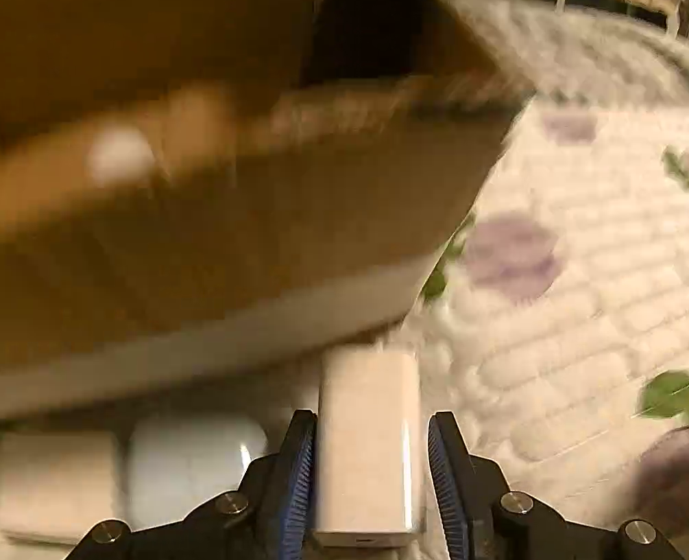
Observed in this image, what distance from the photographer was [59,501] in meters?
0.100

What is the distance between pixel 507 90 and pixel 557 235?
123 mm

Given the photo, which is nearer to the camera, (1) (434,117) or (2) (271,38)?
(1) (434,117)

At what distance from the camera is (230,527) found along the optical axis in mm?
68

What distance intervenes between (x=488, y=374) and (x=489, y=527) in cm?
7.4

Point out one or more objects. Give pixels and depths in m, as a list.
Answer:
- cardboard box (129,205): 0.055 m
- pale rounded case (191,460): 0.115 m
- white rectangular charger (368,444): 0.098 m

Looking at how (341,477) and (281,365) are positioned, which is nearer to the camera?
(341,477)

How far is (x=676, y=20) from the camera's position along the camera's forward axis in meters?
1.260

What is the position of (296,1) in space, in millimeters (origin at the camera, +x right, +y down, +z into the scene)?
(-29, -154, 195)

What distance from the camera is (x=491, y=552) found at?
2.45 inches

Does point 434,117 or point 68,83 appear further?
point 68,83

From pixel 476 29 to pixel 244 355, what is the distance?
10.0 centimetres

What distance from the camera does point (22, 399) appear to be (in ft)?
0.304

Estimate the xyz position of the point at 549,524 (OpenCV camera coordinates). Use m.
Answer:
(0.038, 0.046, 0.063)

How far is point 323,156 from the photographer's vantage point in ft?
0.203

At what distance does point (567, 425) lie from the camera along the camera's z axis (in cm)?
11.9

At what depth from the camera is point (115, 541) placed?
0.199 ft

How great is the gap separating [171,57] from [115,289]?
194 mm
